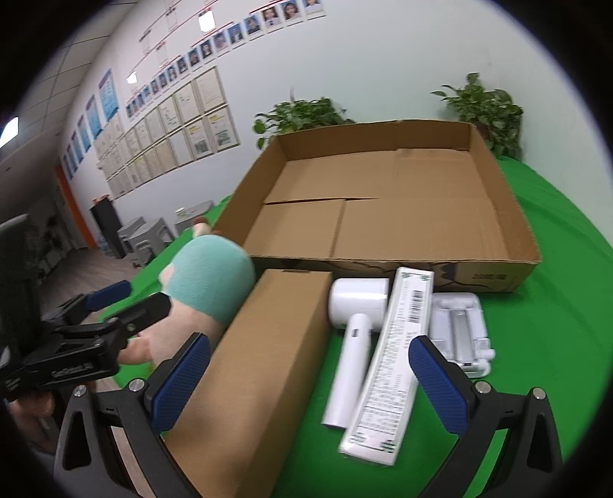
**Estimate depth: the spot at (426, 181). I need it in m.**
about 0.376 m

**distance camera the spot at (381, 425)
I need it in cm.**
about 12.0 cm

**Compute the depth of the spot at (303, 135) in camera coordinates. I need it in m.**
about 0.485 m

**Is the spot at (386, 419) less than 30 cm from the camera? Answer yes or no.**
yes

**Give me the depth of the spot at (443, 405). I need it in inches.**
about 2.7 in

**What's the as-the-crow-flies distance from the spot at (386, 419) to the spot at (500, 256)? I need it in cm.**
about 28.0 cm

